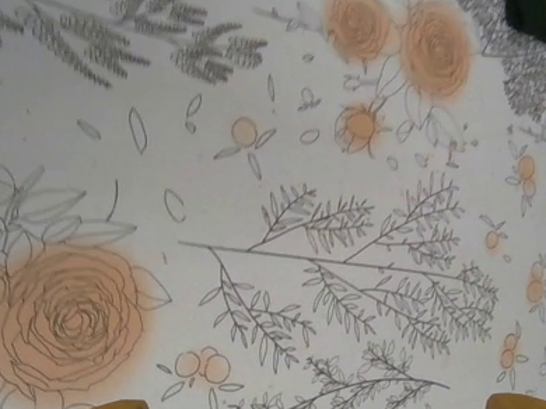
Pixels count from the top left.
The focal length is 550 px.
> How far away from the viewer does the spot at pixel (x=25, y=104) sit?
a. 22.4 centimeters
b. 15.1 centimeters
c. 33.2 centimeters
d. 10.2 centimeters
b
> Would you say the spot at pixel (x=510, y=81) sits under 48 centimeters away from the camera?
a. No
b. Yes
b
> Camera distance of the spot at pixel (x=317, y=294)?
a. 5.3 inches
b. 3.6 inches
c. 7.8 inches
c
